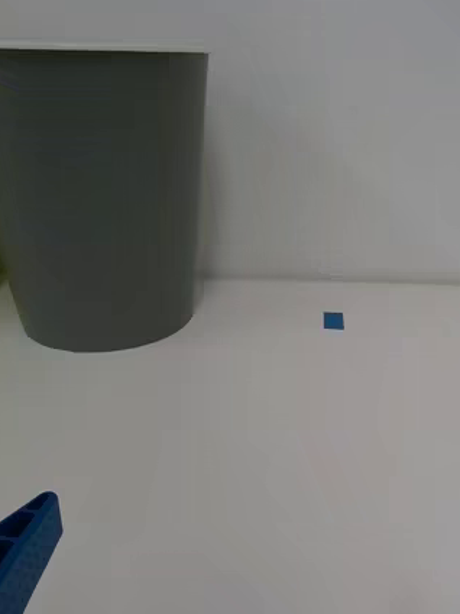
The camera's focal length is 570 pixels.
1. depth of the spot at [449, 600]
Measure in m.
0.249 meters
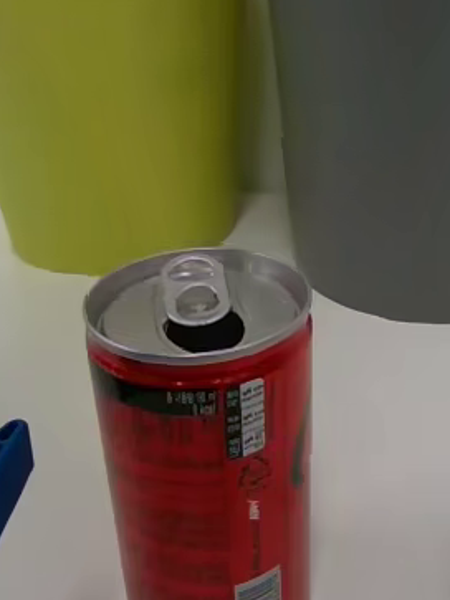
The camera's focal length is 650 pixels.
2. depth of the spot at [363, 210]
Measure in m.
0.318 meters
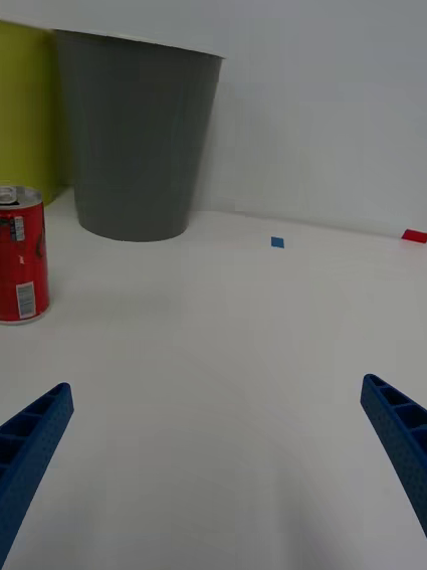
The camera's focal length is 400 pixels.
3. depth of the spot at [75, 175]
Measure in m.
0.492 meters
